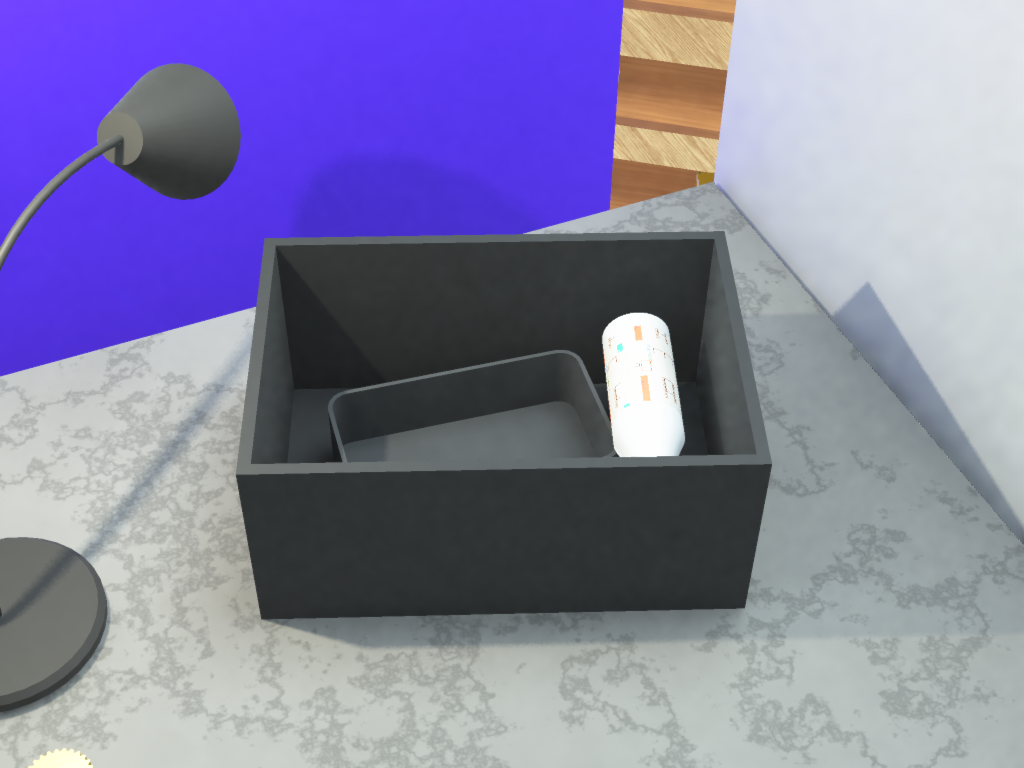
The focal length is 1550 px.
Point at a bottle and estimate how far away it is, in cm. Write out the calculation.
Position in the image: (642, 387)
Edges: (608, 390), (676, 381)
Apparent size = sqrt((676 - 608)^2 + (390 - 381)^2) = 69 px
Physical size ≈ 5.6 cm
Distance = focal length * physical size / apparent size = 1550 * 5.6 / 69 = 125.8 cm
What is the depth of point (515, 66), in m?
1.718
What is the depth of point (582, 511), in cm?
113.5
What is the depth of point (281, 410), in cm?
129.1
